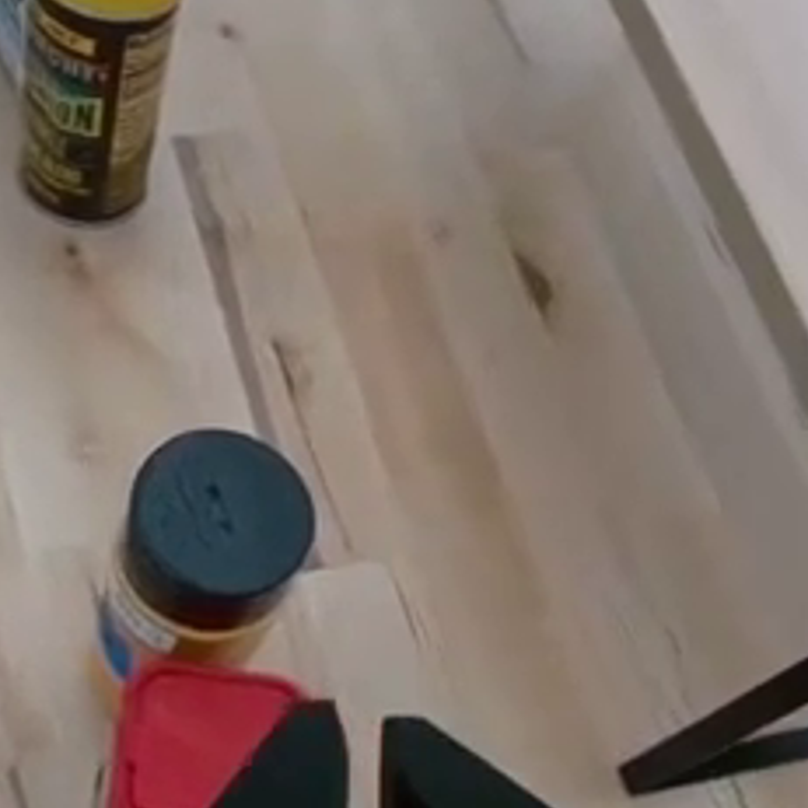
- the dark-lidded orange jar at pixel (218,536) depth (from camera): 26.5 centimeters
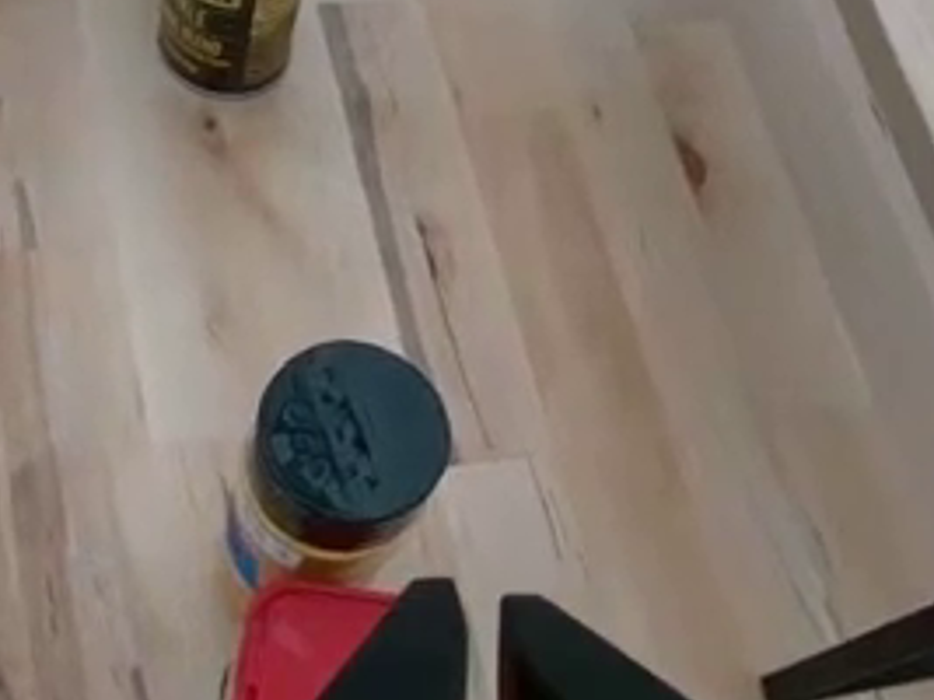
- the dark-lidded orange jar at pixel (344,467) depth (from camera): 25.2 centimeters
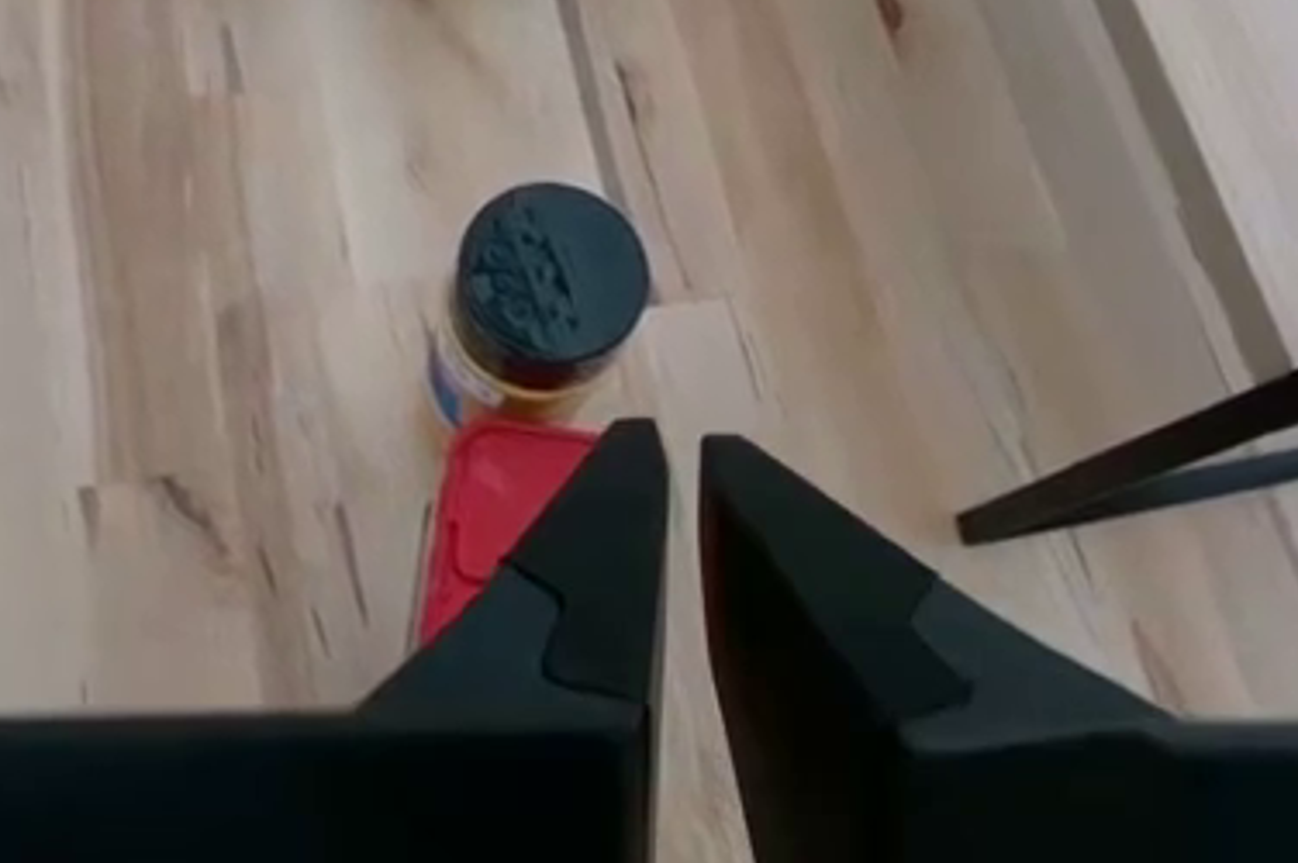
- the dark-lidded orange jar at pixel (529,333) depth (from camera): 25.0 centimeters
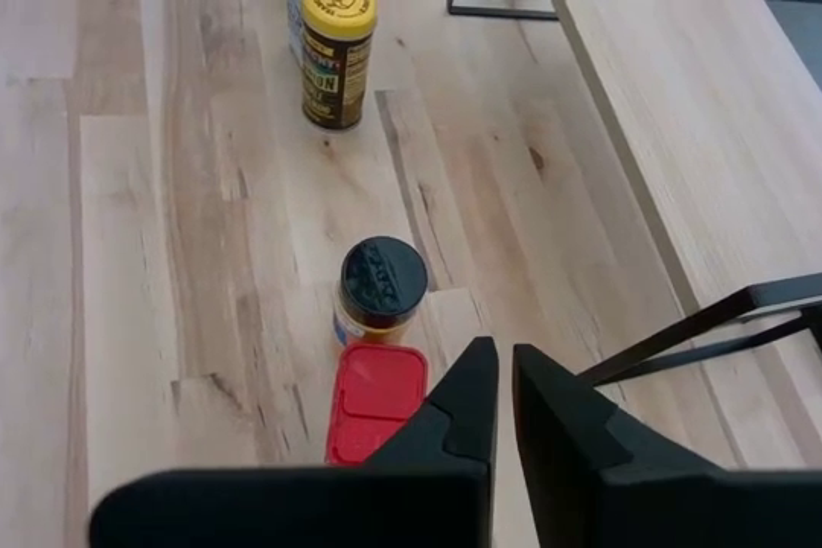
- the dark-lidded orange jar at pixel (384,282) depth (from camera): 25.1 centimeters
